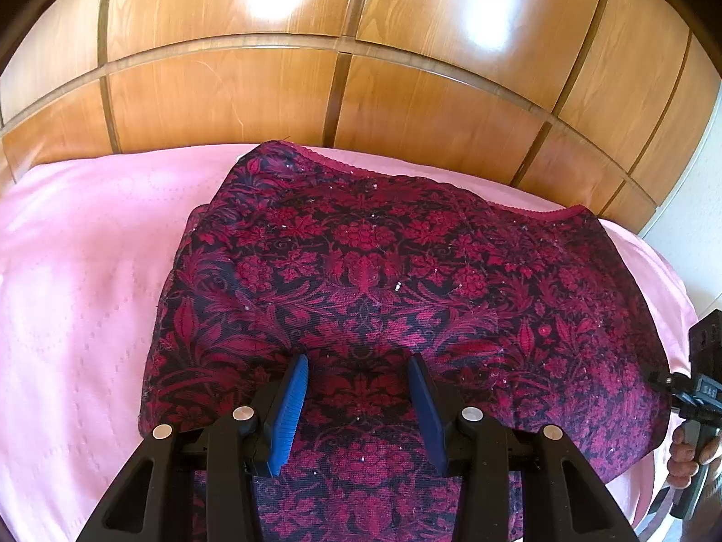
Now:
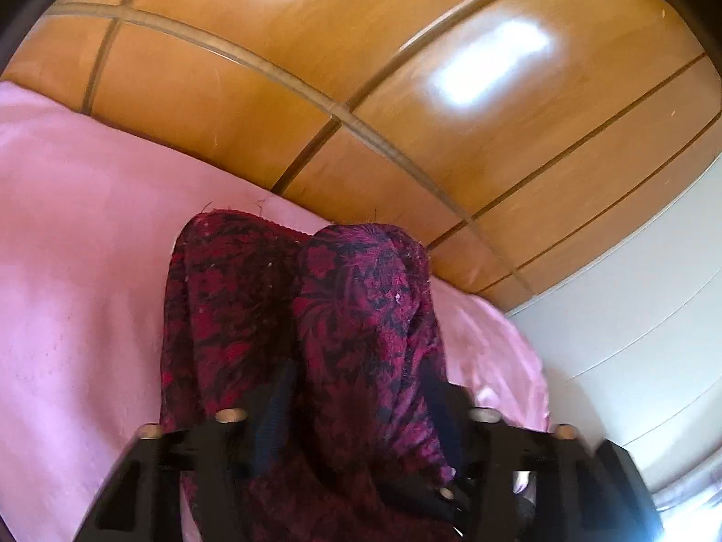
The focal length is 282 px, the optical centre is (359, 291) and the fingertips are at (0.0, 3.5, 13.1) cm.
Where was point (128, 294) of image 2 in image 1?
[136, 263]
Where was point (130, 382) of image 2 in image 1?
[123, 343]
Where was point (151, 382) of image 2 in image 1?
[143, 340]
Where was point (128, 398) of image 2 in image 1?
[119, 356]
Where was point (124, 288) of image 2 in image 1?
[131, 254]
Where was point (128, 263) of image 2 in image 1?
[142, 238]
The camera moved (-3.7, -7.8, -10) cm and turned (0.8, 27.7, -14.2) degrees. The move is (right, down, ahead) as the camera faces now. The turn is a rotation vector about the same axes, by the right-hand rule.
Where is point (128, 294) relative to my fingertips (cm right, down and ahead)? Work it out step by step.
Match in image 1: (136, 263)
Lens distortion: too large to triangulate
Depth by eye ≈ 17.7 cm
Right of the camera ≈ -19.4 cm
Down from the camera ≈ 0.3 cm
From the fingertips = (right, down, depth) − fingertips = (-19.4, 0.3, 17.7) − (0.0, 3.5, 13.1) = (-19.4, -3.2, 4.6) cm
Between the fingers? no
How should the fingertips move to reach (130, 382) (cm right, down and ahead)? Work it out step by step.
Match in image 1: (123, 343)
Lens distortion: too large to triangulate
Depth by eye ≈ 14.8 cm
Right of the camera ≈ -16.9 cm
Down from the camera ≈ 6.7 cm
From the fingertips = (right, down, depth) − fingertips = (-16.9, 6.7, 14.8) − (0.0, 3.5, 13.1) = (-16.9, 3.2, 1.7) cm
Between the fingers? no
